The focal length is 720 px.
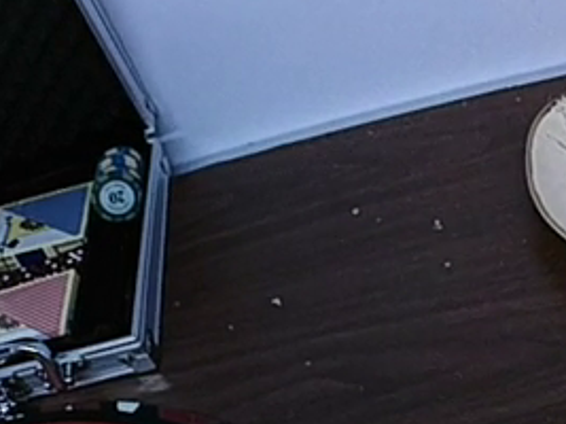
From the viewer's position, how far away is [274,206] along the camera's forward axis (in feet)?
1.67

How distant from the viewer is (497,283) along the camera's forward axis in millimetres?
403

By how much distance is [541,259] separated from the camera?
0.41 meters

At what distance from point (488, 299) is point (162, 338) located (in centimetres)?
20.1

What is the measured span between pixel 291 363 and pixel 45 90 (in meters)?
0.28

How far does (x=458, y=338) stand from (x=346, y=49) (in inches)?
10.15

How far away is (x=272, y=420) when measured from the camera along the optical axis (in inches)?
14.76

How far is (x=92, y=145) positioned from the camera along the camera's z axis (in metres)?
0.56

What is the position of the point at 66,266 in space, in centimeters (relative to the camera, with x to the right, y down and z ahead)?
(-15.2, 3.6, 49.0)

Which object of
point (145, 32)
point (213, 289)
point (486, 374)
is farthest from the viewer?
point (145, 32)

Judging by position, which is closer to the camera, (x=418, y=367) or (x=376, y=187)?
(x=418, y=367)

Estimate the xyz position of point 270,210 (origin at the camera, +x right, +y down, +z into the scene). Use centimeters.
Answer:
(-0.9, -0.1, 50.7)

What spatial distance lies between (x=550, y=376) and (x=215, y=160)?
328mm

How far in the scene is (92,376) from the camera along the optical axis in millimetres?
424

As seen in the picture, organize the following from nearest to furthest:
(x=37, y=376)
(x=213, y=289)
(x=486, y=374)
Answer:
1. (x=486, y=374)
2. (x=37, y=376)
3. (x=213, y=289)

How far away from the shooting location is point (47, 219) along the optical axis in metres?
0.53

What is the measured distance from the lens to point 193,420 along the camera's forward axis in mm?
387

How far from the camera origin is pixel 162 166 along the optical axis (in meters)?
0.56

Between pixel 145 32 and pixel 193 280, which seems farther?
pixel 145 32

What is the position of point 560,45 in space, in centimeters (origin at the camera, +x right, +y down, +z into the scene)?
(22.4, -13.9, 54.8)

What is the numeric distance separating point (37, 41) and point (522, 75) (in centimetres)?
37.5

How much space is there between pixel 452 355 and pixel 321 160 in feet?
0.68
